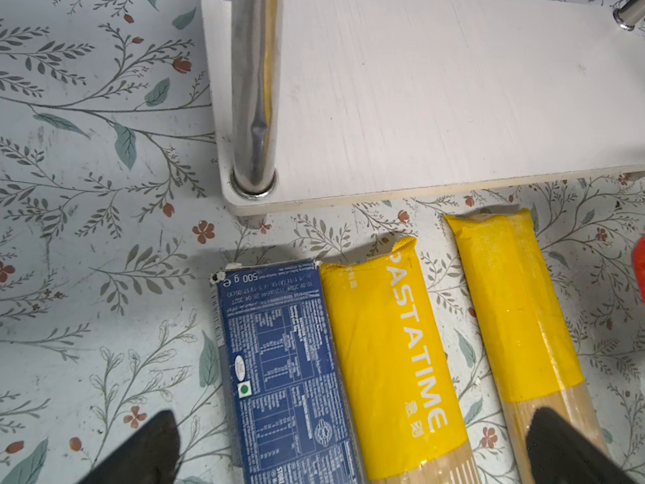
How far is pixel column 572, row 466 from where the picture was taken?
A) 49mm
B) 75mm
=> B
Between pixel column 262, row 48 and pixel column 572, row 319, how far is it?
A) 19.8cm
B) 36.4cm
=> B
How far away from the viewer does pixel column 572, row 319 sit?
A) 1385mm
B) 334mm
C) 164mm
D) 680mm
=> B
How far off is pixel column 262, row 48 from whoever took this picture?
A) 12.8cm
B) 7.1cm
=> A
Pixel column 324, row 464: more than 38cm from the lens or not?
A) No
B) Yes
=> A
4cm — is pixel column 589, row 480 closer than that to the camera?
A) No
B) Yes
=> A
